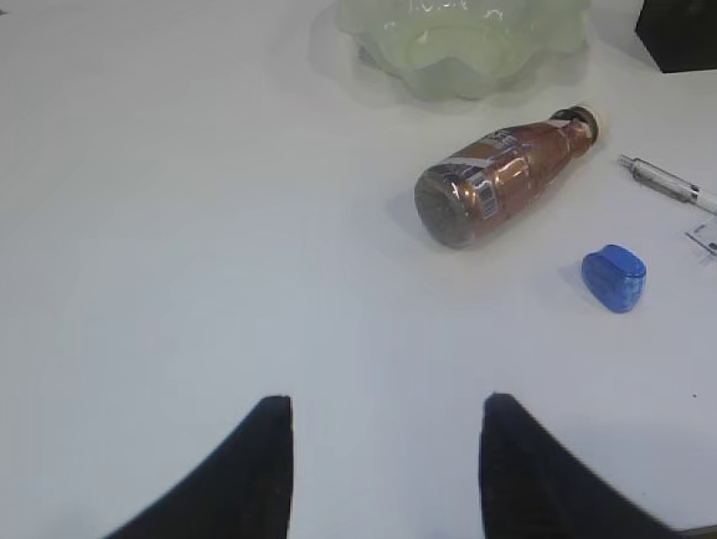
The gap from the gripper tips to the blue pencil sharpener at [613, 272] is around 299 mm.
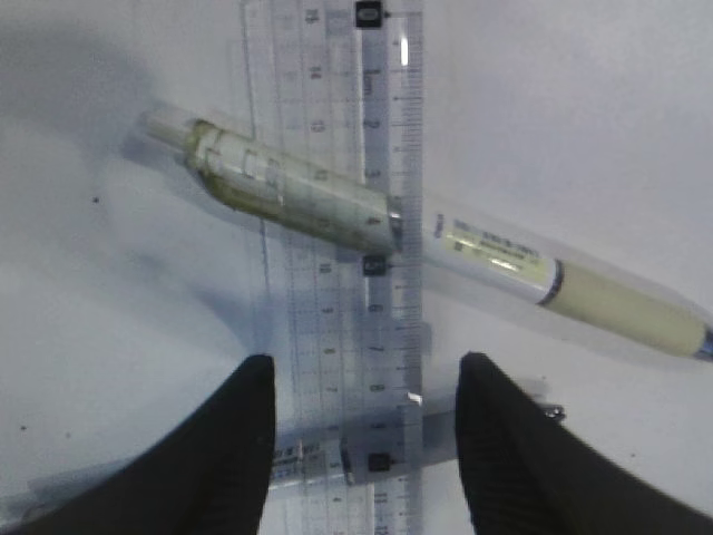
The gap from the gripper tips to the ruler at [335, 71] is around 69 mm.
